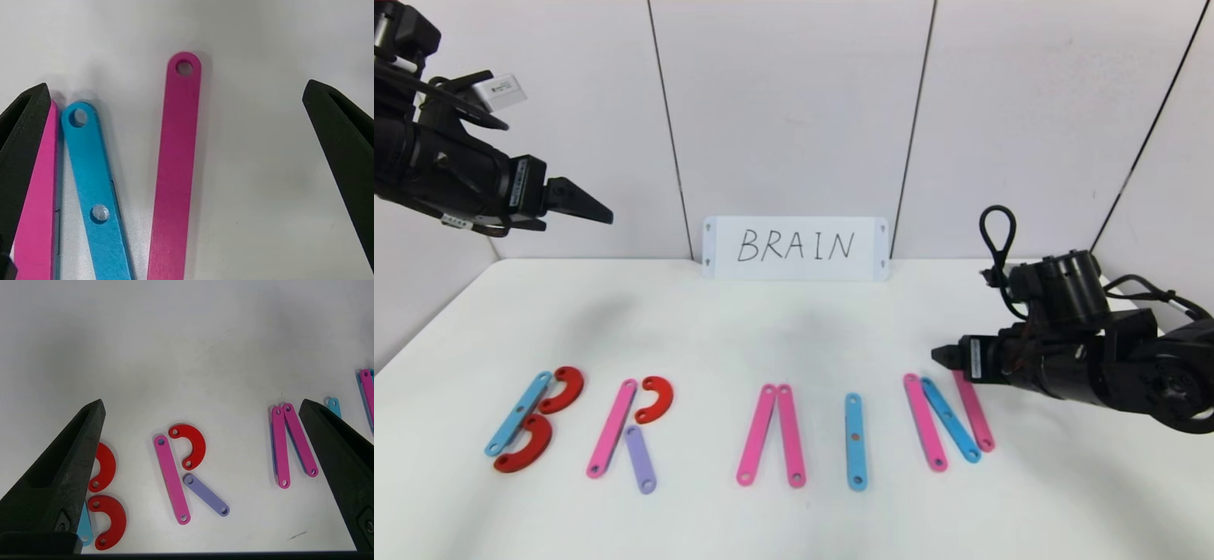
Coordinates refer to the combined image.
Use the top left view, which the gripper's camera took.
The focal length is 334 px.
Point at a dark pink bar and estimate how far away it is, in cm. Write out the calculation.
Position in the image: (175, 164)
Edge pixels: (157, 165), (193, 168)
Apparent size = sqrt((193 - 157)^2 + (168 - 165)^2) = 36 px
Physical size ≈ 1.8 cm
Distance = focal length * physical size / apparent size = 334 * 1.8 / 36 = 16.7 cm
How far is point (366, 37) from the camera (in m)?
0.170
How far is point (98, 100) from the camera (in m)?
0.180
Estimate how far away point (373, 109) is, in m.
0.166
